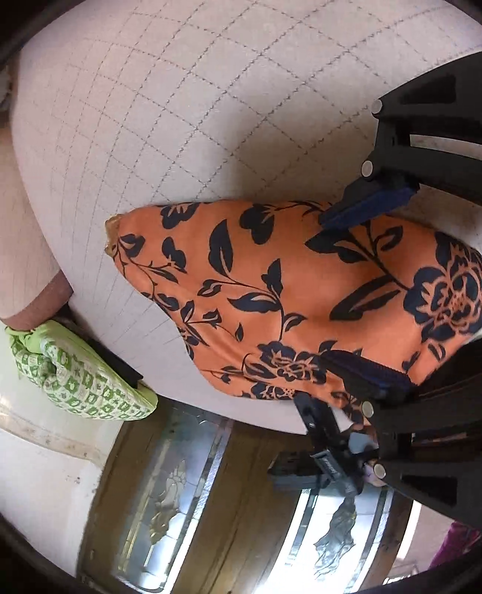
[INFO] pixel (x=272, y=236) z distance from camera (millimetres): 126
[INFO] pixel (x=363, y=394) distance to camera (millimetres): 76
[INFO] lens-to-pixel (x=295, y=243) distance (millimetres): 121
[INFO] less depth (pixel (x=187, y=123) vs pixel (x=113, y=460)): pixel (x=187, y=123)
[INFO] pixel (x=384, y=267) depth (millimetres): 110
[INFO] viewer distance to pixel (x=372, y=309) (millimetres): 119
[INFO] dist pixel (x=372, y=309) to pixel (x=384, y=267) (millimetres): 25
